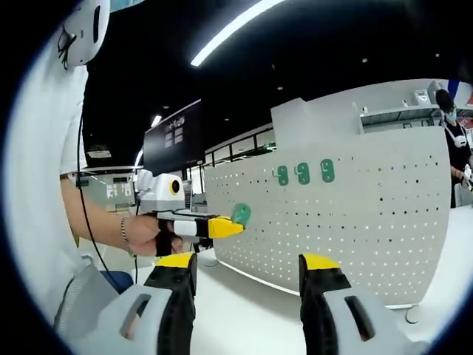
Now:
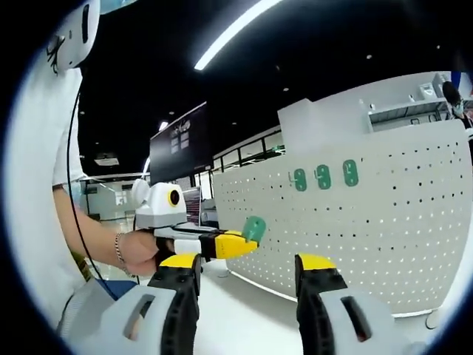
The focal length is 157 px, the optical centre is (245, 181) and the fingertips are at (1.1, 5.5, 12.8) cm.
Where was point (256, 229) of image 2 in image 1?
[242, 214]
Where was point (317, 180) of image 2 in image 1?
[297, 176]
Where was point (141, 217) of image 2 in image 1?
[146, 203]
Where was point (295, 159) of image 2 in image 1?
[286, 155]
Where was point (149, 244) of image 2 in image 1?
[152, 226]
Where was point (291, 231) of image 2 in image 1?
[275, 222]
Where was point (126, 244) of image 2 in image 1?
[131, 225]
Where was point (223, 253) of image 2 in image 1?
[214, 233]
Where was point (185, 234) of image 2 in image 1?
[183, 217]
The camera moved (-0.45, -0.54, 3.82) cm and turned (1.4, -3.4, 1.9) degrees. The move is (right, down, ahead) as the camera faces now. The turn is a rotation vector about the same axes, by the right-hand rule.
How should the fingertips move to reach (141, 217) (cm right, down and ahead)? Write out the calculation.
In image 1: (146, 203)
Lens distortion: too large to triangulate
Depth ≈ 17.9 cm
Right of the camera ≈ -14.5 cm
Down from the camera ≈ 5.0 cm
From the fingertips = (right, down, depth) − fingertips = (-14.5, 5.0, 17.9) − (1.1, 5.5, 12.8) = (-15.6, -0.5, 5.1) cm
Between the fingers? no
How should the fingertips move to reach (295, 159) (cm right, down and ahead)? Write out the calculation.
In image 1: (286, 155)
Lens distortion: small
Corrected for the turn = (286, 155) rotated by (-1.4, 3.4, -1.9) degrees = (295, 157)
Shift in y = 157 − 159 = -2 px, too small to triangulate
Depth ≈ 30.3 cm
Right of the camera ≈ 10.2 cm
Down from the camera ≈ -4.5 cm
From the fingertips = (right, down, depth) − fingertips = (10.2, -4.5, 30.3) − (1.1, 5.5, 12.8) = (9.1, -10.0, 17.5) cm
Between the fingers? no
